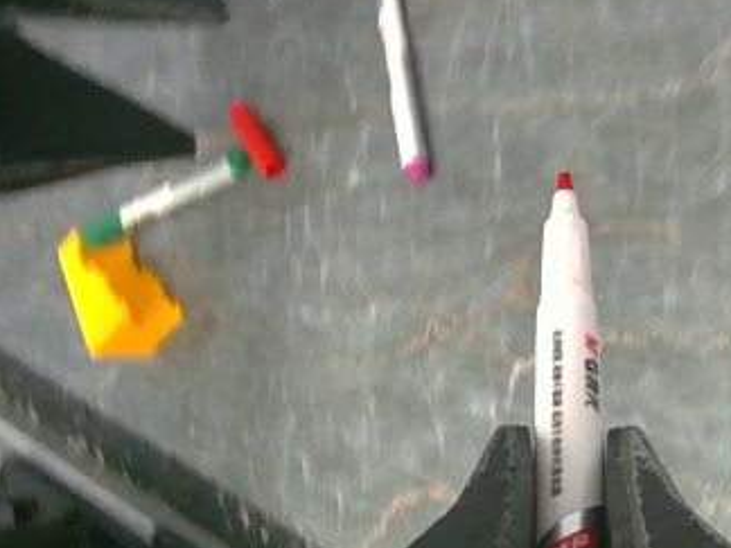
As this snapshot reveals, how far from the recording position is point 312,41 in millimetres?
465

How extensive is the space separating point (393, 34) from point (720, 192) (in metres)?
0.164

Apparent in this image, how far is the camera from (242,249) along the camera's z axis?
1.613ft

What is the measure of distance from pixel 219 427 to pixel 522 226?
0.667ft

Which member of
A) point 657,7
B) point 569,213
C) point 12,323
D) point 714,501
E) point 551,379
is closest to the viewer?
point 551,379

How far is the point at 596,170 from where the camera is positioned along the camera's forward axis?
345 millimetres

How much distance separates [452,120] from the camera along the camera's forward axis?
0.398 meters

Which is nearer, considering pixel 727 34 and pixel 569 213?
pixel 569 213

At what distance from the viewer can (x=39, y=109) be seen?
0.394 metres

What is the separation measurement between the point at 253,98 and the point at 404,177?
0.112 m

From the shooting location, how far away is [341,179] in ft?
1.456

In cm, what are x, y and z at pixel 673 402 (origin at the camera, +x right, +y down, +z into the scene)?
(10.3, 4.3, 31.4)

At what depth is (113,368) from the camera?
22.37 inches

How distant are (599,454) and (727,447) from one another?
195mm

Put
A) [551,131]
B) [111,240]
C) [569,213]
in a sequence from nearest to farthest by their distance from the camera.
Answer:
1. [569,213]
2. [551,131]
3. [111,240]

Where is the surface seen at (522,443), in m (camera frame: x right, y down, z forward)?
(0.021, 0.023, 0.130)

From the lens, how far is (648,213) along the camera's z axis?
12.91 inches

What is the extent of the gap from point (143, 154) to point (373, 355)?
12.1 centimetres

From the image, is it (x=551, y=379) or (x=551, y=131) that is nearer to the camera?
(x=551, y=379)

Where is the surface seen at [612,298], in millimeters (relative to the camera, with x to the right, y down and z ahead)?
(87, 8, 336)

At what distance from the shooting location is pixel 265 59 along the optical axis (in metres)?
0.490

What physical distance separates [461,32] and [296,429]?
0.621 ft

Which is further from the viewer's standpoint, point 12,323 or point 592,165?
point 12,323
